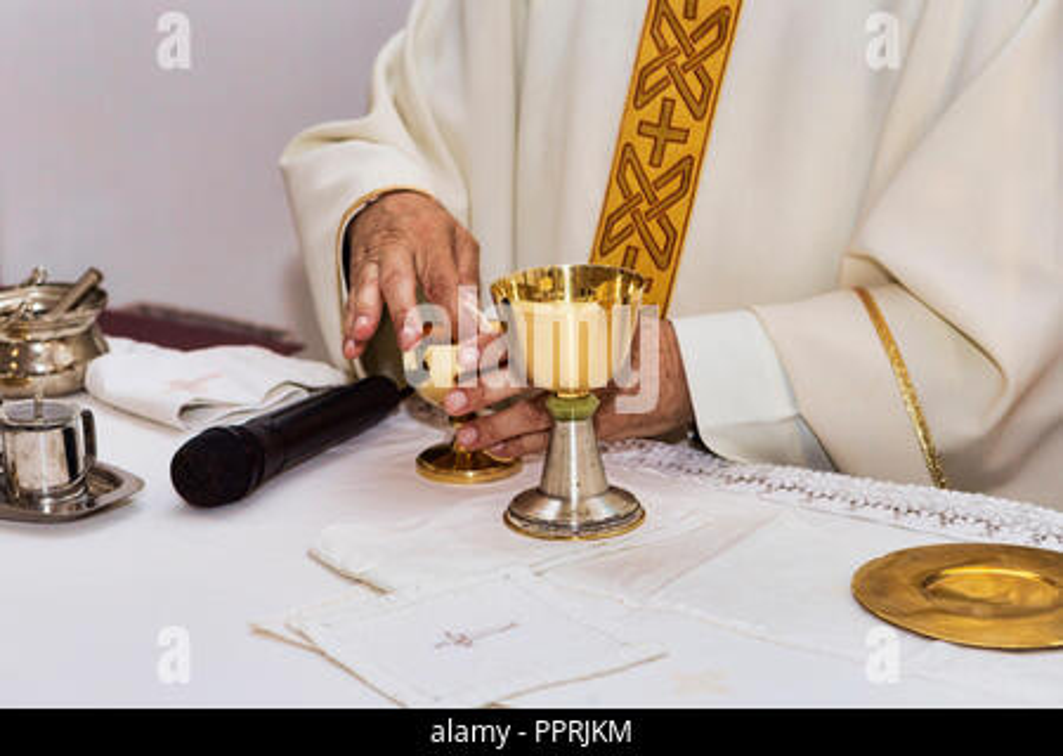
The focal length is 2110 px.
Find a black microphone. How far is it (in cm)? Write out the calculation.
Position in the image: (277, 440)
Edges: (173, 485), (407, 388)
Size in the image = √((407 - 173)² + (485 - 388)²) = 253 px
True size ≈ 18.0 cm
Depth = focal length × true size / size in the image = 2110 × 18.0 / 253 = 150.1 cm
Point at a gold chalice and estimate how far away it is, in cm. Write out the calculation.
Position in the image: (570, 369)
Edges: (568, 265), (575, 537)
Size in the image = √((575 - 568)² + (537 - 265)²) = 272 px
True size ≈ 18.3 cm
Depth = focal length × true size / size in the image = 2110 × 18.3 / 272 = 142.0 cm
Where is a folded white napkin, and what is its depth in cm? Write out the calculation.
Position in the image: (468, 641)
Edges: (289, 627), (662, 650)
Size in the image = √((662 - 289)² + (650 - 627)²) = 374 px
True size ≈ 22.2 cm
Depth = focal length × true size / size in the image = 2110 × 22.2 / 374 = 125.2 cm
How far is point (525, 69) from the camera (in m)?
1.91
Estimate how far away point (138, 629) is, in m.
1.28
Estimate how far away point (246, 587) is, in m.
1.34
